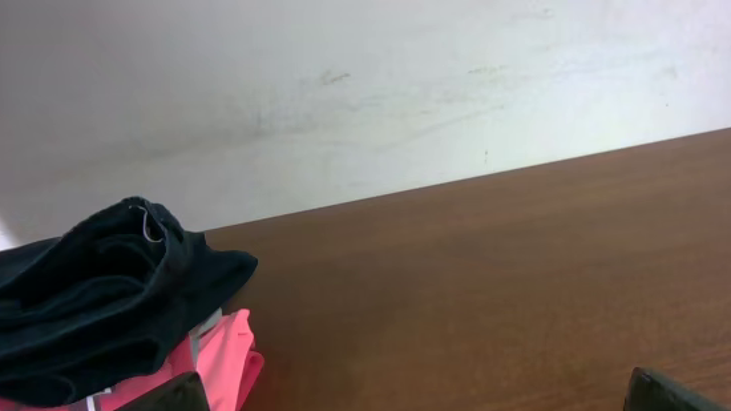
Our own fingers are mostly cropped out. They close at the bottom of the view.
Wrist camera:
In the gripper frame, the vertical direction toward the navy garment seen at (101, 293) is down.
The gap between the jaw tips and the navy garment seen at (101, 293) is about 0.21 m.
